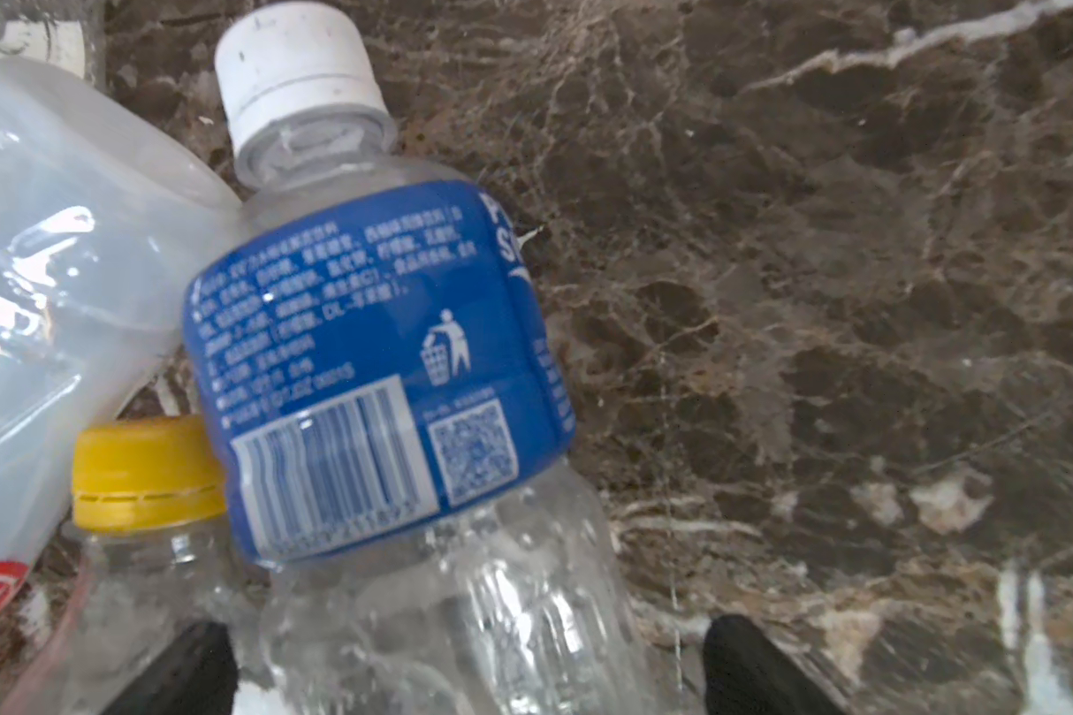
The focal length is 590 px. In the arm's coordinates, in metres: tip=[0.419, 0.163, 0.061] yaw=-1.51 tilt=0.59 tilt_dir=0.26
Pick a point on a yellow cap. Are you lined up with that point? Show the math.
Yellow cap: at (148, 469)
Where the gripper would land: (469, 652)
Offset right in the image: about -0.061 m
Offset up in the image: about 0.025 m
Image right, in the arm's axes = (cos(yaw), sin(yaw)) = (cos(-1.51), sin(-1.51)) = (0.061, -0.998)
Image up, in the arm's axes = (-sin(yaw), cos(yaw)) = (0.998, 0.061)
Move = offset right * image right + offset up * image up = -0.061 * (0.061, -0.998) + 0.025 * (0.998, 0.061) = (0.021, 0.062) m
Goal = tip + move = (0.419, 0.163) + (0.021, 0.062) = (0.440, 0.225) m
Distance to move = sqrt(0.021^2 + 0.062^2) = 0.065 m
Lined up (within 0.02 m)? 0.065 >= 0.02, so no
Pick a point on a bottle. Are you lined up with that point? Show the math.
Bottle: at (454, 654)
Where the gripper would land: (469, 652)
Offset right in the image: about -0.001 m
Offset up in the image: about 0.003 m
Image right, in the arm's axes = (cos(yaw), sin(yaw)) = (cos(-1.51), sin(-1.51)) = (0.061, -0.998)
Image up, in the arm's axes = (-sin(yaw), cos(yaw)) = (0.998, 0.061)
Move = offset right * image right + offset up * image up = -0.001 * (0.061, -0.998) + 0.003 * (0.998, 0.061) = (0.003, 0.001) m
Goal = tip + move = (0.419, 0.163) + (0.003, 0.001) = (0.422, 0.164) m
Distance to move = sqrt(0.003^2 + 0.001^2) = 0.003 m
Lined up (within 0.02 m)? 0.003 < 0.02, so yes
